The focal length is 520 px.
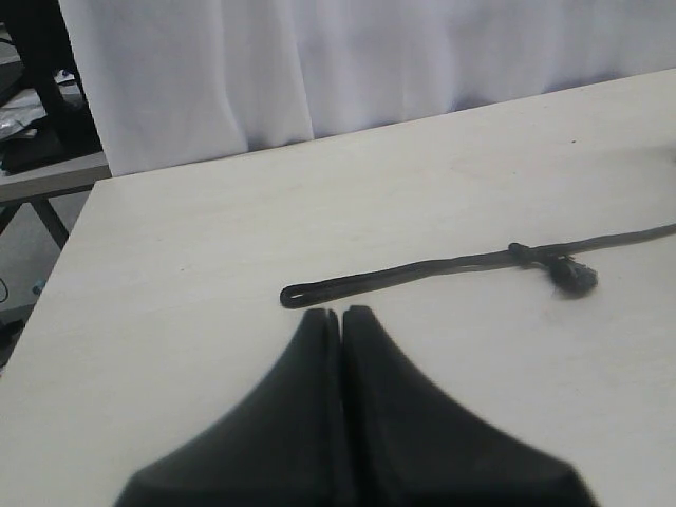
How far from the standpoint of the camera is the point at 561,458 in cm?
28.2

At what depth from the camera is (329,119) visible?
655 mm

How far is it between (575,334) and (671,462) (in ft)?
0.308

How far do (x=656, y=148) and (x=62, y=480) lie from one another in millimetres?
587

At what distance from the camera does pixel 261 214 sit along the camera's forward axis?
530mm

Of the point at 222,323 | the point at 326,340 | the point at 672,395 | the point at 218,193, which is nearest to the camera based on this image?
the point at 326,340

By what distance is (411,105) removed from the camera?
664 millimetres

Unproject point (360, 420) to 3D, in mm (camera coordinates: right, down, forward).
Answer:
(3, 26, 72)

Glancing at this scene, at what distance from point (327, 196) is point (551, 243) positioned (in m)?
0.222

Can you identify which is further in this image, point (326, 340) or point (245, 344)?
point (245, 344)

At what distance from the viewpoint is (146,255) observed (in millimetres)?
498

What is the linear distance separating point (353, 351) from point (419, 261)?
0.346 metres

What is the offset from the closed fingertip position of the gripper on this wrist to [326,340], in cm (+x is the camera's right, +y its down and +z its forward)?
(-0.3, -1.1, -2.2)

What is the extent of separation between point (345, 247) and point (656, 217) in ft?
0.863

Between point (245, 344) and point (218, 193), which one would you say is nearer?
point (245, 344)

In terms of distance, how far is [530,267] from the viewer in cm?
41.0

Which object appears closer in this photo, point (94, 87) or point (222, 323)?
point (222, 323)

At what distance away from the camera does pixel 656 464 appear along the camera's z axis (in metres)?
0.273

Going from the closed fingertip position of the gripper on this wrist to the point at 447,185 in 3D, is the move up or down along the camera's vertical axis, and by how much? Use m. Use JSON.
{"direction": "up", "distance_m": 0.077}

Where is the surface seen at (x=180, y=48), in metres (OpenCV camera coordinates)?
(-0.172, -0.200, 0.577)

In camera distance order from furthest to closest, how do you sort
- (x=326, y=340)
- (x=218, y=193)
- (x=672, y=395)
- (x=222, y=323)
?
(x=218, y=193) → (x=222, y=323) → (x=672, y=395) → (x=326, y=340)

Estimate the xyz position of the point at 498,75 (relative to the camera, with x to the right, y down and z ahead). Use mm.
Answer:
(207, -197, 669)

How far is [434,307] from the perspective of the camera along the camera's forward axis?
388mm

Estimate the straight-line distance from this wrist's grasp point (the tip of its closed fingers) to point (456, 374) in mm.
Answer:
237

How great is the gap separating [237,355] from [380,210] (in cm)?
20.7

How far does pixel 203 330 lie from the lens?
401 mm

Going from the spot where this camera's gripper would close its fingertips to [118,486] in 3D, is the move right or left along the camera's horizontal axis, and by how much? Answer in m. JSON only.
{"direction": "left", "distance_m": 0.127}
